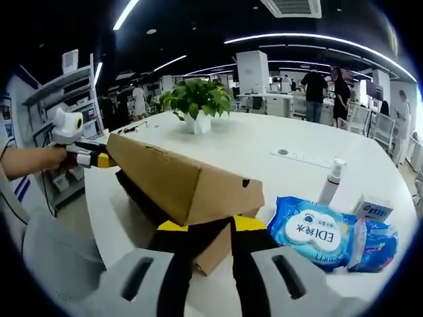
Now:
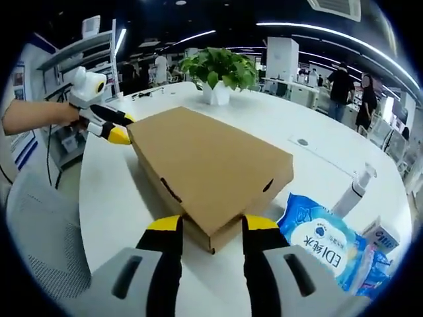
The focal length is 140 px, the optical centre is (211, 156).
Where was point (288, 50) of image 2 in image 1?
[257, 62]
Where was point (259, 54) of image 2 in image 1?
[230, 71]
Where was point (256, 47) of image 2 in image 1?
[227, 65]
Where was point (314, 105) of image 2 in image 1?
[292, 110]
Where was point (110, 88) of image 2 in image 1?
[93, 125]
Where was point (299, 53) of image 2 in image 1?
[268, 62]
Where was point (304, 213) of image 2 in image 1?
[292, 209]
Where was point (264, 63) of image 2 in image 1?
[237, 80]
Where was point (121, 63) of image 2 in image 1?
[101, 97]
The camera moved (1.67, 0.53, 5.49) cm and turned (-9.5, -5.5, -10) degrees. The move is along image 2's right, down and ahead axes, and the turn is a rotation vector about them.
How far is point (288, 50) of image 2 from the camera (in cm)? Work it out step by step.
Same point in image 1: (257, 62)
Lens distortion: too large to triangulate
Depth by eye ≈ 332.8 cm
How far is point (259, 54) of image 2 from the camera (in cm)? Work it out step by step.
Same point in image 1: (230, 71)
Lens distortion: too large to triangulate
Depth by eye ≈ 434.6 cm
